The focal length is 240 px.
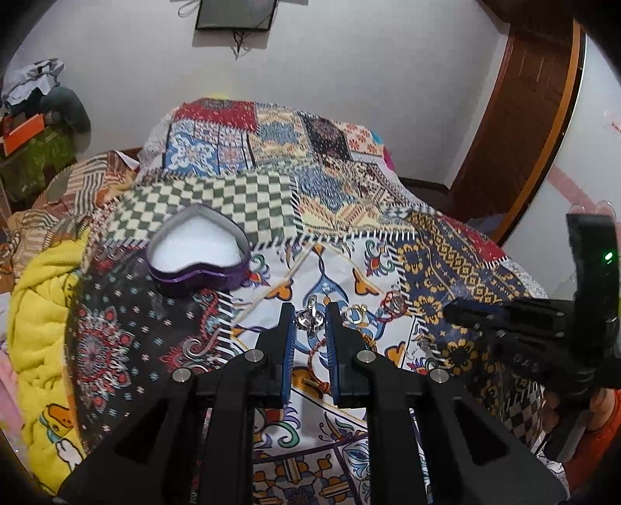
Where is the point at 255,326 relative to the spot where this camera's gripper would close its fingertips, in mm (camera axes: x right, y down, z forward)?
(-45, 27, 55)

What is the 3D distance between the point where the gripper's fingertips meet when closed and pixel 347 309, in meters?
0.112

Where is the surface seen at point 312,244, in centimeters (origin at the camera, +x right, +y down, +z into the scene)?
(0.1, -0.6, 25.3)

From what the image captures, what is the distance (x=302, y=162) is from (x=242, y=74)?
3.171ft

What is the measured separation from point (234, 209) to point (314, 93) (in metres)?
1.317

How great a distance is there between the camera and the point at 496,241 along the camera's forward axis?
1051 millimetres

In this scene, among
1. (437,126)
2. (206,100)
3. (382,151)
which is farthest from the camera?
(437,126)

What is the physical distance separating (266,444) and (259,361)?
0.097 metres

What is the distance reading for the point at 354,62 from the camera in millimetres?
1110

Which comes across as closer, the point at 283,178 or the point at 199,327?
the point at 199,327

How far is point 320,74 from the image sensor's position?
113.3cm

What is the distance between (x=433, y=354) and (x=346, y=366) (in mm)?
185

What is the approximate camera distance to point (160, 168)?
0.391 metres

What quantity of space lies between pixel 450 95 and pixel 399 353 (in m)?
2.052

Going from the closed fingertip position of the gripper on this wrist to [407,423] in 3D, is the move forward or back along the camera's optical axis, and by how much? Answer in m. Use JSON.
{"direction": "back", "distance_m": 0.084}

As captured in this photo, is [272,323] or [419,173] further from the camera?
[419,173]

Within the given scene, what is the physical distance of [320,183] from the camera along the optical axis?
33.7cm

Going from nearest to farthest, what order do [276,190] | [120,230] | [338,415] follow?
[338,415], [120,230], [276,190]

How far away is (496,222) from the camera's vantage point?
133.1 centimetres

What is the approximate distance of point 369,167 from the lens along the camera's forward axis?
683 mm

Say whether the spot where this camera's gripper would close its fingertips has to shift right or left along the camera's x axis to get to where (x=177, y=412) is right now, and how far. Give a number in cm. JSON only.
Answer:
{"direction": "left", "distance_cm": 3.7}

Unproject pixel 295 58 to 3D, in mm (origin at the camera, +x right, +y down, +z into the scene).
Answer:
(-93, -1084, 1028)

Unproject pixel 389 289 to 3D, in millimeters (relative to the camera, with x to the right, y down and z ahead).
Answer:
(88, 45, 259)

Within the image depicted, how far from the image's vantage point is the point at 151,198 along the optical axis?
0.245 meters

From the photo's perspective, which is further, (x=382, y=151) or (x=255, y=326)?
(x=382, y=151)

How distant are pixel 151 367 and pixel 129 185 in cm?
49.4

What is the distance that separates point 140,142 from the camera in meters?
1.075
